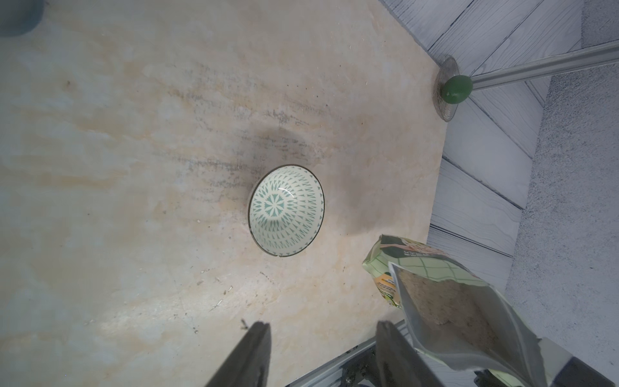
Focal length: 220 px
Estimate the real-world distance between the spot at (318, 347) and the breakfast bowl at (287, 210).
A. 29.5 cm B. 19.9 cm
A
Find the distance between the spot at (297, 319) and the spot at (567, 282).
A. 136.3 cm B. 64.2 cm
B
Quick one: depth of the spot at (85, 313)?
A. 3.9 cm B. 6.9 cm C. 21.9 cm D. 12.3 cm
C
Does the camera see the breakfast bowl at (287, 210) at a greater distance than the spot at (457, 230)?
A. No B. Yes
A
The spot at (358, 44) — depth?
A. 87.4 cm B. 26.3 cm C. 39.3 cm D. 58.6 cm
C
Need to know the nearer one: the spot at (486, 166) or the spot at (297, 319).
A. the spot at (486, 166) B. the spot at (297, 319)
B
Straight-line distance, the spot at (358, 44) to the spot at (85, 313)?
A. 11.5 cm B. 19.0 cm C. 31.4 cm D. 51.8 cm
D
